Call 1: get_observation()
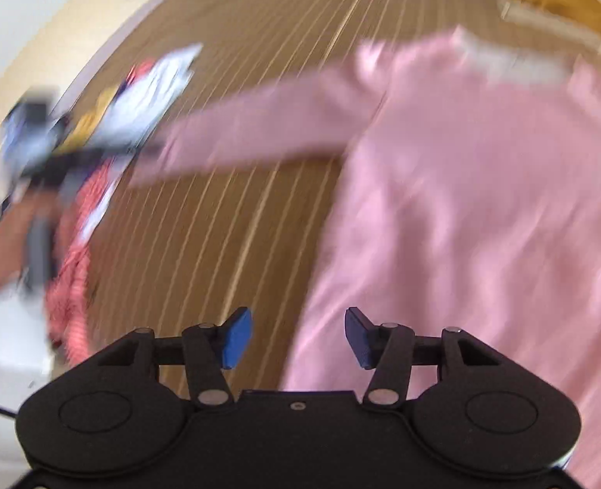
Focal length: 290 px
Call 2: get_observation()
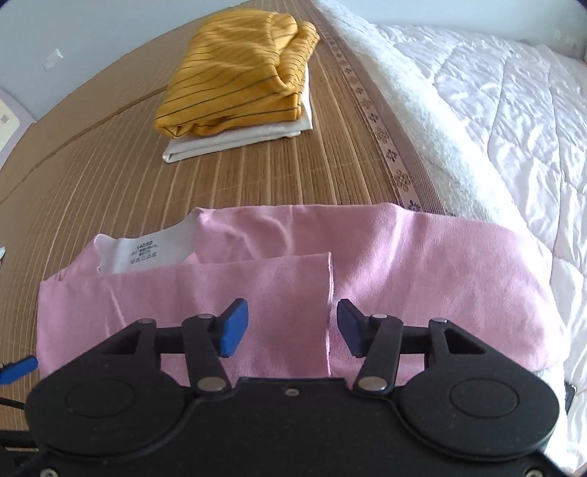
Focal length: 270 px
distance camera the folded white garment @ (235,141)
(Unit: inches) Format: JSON {"estimate_in": 11.2}
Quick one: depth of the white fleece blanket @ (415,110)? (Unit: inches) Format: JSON {"estimate_in": 10.3}
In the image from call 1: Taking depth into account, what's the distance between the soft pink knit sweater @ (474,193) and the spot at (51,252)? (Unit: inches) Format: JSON {"estimate_in": 15.6}
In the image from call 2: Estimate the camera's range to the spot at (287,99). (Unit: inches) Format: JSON {"estimate_in": 9.7}
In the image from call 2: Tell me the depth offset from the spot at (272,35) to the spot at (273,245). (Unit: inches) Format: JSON {"estimate_in": -1.9}
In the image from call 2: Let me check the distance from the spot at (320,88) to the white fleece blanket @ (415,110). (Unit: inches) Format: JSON {"estimate_in": 5.0}
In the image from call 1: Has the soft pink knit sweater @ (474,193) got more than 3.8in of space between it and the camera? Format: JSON {"estimate": true}
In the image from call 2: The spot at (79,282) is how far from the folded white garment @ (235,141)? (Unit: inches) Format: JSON {"estimate_in": 9.4}
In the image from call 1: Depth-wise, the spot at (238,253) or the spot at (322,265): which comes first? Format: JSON {"estimate": "spot at (322,265)"}
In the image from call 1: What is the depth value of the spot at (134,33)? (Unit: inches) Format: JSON {"estimate_in": 42.1}
